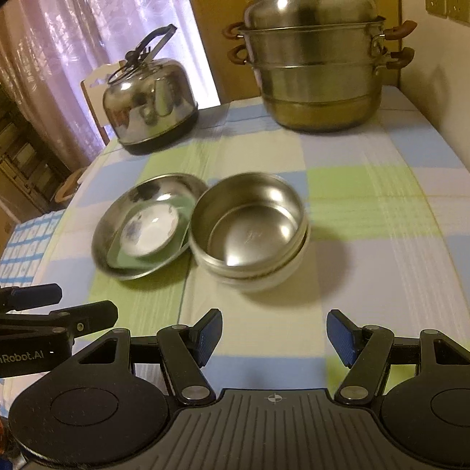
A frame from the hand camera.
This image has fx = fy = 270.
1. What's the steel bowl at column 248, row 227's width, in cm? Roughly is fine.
The steel bowl at column 248, row 227: about 12 centimetres.
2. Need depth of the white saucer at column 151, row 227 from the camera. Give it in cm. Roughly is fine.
The white saucer at column 151, row 227 sits about 40 centimetres away.
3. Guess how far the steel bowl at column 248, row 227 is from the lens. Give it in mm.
Roughly 299 millimetres from the viewpoint.
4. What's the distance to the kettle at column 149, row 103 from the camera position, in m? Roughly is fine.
Depth: 0.47 metres.
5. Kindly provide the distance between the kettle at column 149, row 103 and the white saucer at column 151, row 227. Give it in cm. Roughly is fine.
The distance is about 30 centimetres.
